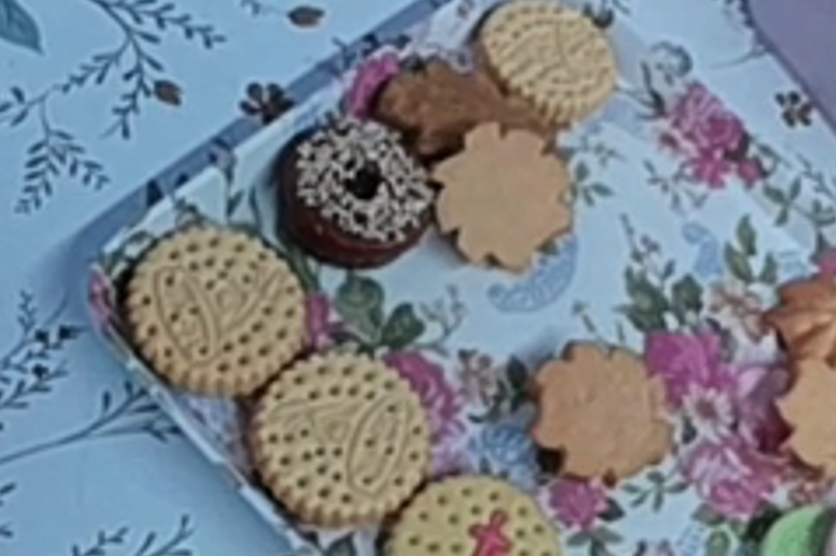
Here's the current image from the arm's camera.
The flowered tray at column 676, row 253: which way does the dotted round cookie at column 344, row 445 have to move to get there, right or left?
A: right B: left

A

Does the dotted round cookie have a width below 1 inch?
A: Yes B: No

B

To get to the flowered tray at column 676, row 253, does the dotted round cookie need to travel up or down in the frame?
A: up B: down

A

